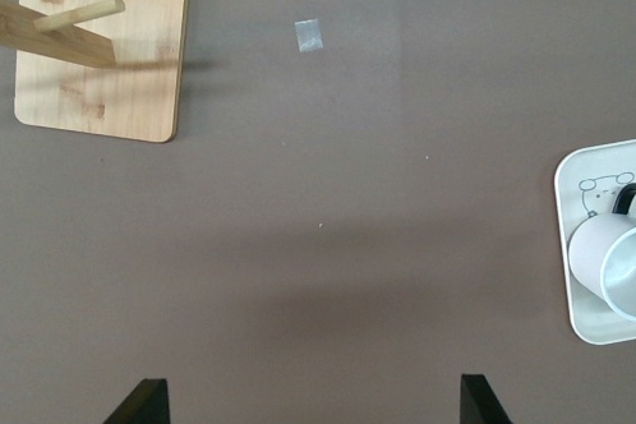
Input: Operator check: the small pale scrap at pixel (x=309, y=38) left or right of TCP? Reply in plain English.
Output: To center on the small pale scrap at pixel (x=309, y=38), the arm must translate left.
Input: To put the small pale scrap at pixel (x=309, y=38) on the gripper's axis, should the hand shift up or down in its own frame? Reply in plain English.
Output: In the tool frame, pointing straight at the small pale scrap at pixel (x=309, y=38) requires the gripper to move up.
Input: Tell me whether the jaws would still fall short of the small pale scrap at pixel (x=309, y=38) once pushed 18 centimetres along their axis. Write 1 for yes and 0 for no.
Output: 1
